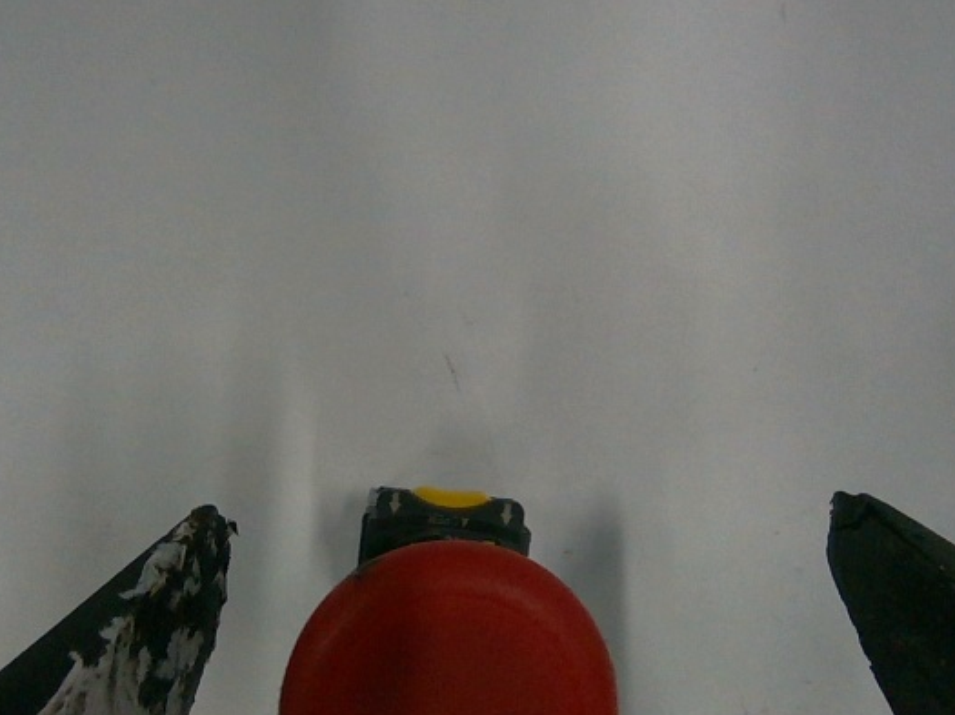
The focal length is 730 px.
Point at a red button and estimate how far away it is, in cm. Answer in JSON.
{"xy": [448, 664], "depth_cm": 8.4}
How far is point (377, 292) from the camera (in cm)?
15.6
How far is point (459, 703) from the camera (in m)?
0.09
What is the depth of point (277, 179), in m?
0.16
